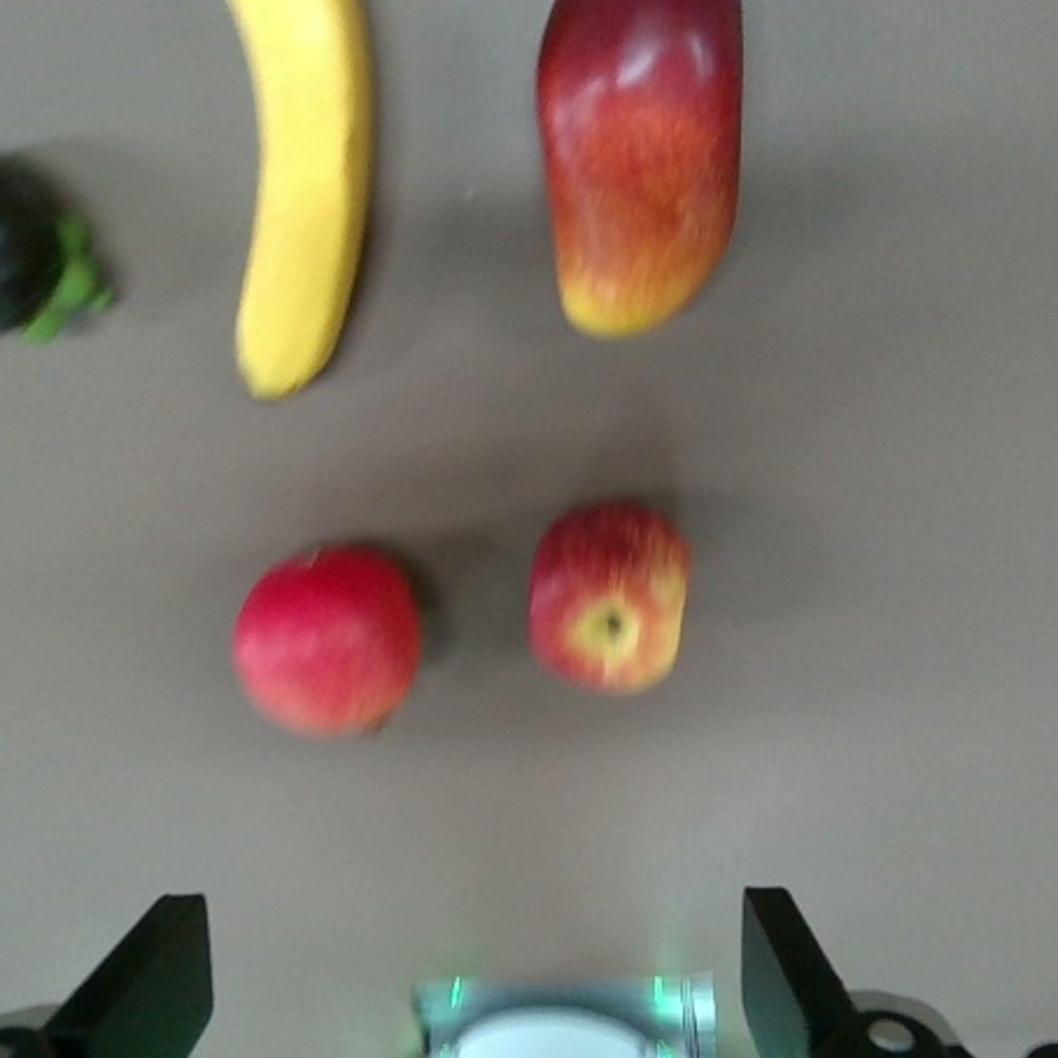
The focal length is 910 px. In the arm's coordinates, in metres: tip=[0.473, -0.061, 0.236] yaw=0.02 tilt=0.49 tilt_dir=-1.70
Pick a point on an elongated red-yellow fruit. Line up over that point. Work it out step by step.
Elongated red-yellow fruit: pixel (637, 75)
Going straight down, the gripper lands at: (554, 404)
Gap right in the picture ≈ 0.027 m
Gap up in the picture ≈ 0.120 m
Picture right, in the arm's axes = (cos(yaw), sin(yaw)) = (cos(0.02), sin(0.02)) = (1.000, 0.020)
Picture up, in the arm's axes = (-sin(yaw), cos(yaw)) = (-0.020, 1.000)
Move = gap right × picture right + gap up × picture up = 0.027 × (1.000, 0.020) + 0.120 × (-0.020, 1.000) = (0.025, 0.121) m
New position = tip + move = (0.473, -0.061) + (0.025, 0.121) = (0.498, 0.060) m
Length of the move = √(0.025² + 0.121²) = 0.124 m
Lined up to begin with (within 0.02 m)? 0.124 ≥ 0.02, so no
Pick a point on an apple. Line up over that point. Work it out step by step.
Apple: pixel (611, 565)
Going straight down, the gripper lands at: (554, 404)
Gap right in the picture ≈ 0.024 m
Gap up in the picture ≈ -0.044 m
Picture right, in the arm's axes = (cos(yaw), sin(yaw)) = (cos(0.02), sin(0.02)) = (1.000, 0.020)
Picture up, in the arm's axes = (-sin(yaw), cos(yaw)) = (-0.020, 1.000)
Move = gap right × picture right + gap up × picture up = 0.024 × (1.000, 0.020) + (-0.044) × (-0.020, 1.000) = (0.025, -0.044) m
New position = tip + move = (0.473, -0.061) + (0.025, -0.044) = (0.498, -0.105) m
Length of the move = √(0.025² + (-0.044)²) = 0.051 m
Lined up to begin with (within 0.02 m)? 0.051 ≥ 0.02, so no
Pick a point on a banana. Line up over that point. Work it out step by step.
Banana: pixel (306, 47)
Going straight down, the gripper lands at: (554, 404)
Gap right in the picture ≈ -0.072 m
Gap up in the picture ≈ 0.128 m
Picture right, in the arm's axes = (cos(yaw), sin(yaw)) = (cos(0.02), sin(0.02)) = (1.000, 0.020)
Picture up, in the arm's axes = (-sin(yaw), cos(yaw)) = (-0.020, 1.000)
Move = gap right × picture right + gap up × picture up = -0.072 × (1.000, 0.020) + 0.128 × (-0.020, 1.000) = (-0.075, 0.127) m
New position = tip + move = (0.473, -0.061) + (-0.075, 0.127) = (0.398, 0.066) m
Length of the move = √((-0.075)² + 0.127²) = 0.147 m
Lined up to begin with (within 0.02 m)? 0.147 ≥ 0.02, so no
